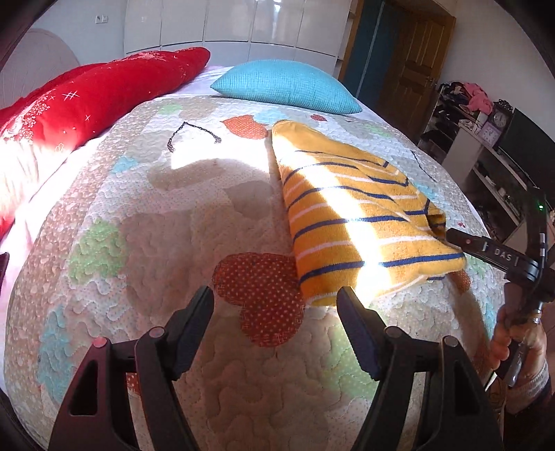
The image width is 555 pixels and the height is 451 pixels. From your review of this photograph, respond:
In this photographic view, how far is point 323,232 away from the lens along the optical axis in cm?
17.5

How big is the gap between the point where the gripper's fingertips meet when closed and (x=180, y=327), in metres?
0.066

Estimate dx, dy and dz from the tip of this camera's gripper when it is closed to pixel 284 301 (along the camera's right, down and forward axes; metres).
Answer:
(0.008, 0.027, 0.051)

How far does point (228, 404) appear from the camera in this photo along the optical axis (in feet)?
0.378

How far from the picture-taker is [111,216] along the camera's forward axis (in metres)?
0.209

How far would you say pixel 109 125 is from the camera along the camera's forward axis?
1.192ft

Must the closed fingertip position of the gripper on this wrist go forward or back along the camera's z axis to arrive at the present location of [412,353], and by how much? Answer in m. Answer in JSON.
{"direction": "back", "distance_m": 0.077}

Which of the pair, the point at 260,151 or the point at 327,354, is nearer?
the point at 327,354

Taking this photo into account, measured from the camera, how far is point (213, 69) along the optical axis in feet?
3.049

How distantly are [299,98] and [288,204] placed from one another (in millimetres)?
447

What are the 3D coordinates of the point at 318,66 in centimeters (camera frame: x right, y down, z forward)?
(42.2, -162.6, 160.6)

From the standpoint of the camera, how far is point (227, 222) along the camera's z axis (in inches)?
9.18

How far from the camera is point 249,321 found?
16.6 centimetres

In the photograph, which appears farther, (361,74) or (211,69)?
(361,74)

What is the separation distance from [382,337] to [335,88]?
645 millimetres

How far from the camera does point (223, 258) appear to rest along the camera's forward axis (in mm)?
203

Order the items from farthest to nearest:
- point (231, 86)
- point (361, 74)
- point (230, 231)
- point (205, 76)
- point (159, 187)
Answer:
point (361, 74) > point (205, 76) > point (231, 86) > point (159, 187) > point (230, 231)

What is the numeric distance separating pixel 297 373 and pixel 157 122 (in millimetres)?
511

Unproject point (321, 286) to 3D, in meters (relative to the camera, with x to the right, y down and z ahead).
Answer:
(0.034, 0.041, 0.154)

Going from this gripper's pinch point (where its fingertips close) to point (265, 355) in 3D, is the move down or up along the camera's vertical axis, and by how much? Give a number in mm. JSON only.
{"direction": "down", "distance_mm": 62}

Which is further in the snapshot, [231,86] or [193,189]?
[231,86]

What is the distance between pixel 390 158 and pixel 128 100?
27.13 inches

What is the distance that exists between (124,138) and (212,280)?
0.375 m

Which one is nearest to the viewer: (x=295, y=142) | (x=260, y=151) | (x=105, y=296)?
(x=105, y=296)

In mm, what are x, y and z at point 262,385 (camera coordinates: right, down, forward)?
(-10, 115, 130)

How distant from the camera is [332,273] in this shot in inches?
6.16

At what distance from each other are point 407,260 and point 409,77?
10.251 feet
